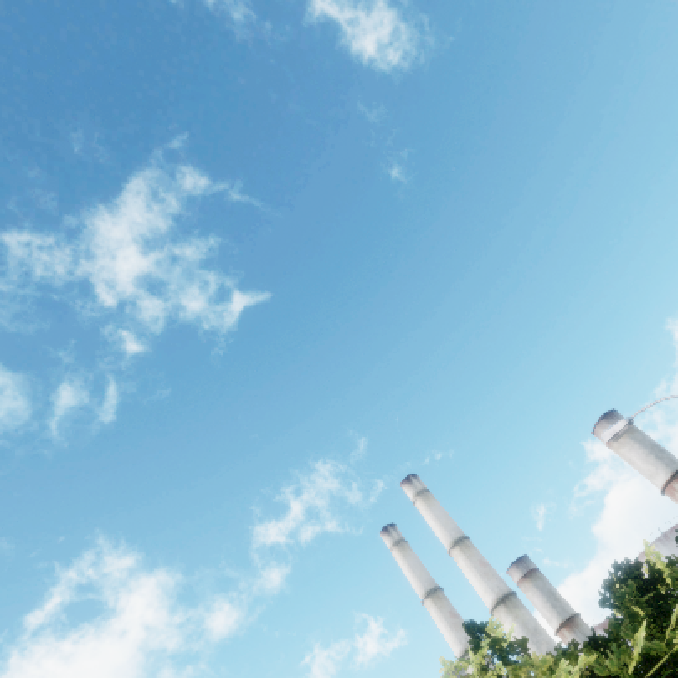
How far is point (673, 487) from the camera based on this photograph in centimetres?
7140

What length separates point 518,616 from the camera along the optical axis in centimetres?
3821

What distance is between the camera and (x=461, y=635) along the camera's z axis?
4363 centimetres

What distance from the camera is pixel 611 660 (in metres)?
14.2

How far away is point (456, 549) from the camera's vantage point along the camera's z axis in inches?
1732

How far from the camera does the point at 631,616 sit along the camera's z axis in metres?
16.2

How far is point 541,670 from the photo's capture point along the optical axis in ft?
47.0

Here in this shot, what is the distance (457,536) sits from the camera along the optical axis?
4469 cm

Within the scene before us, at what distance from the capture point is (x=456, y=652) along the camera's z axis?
43250 millimetres
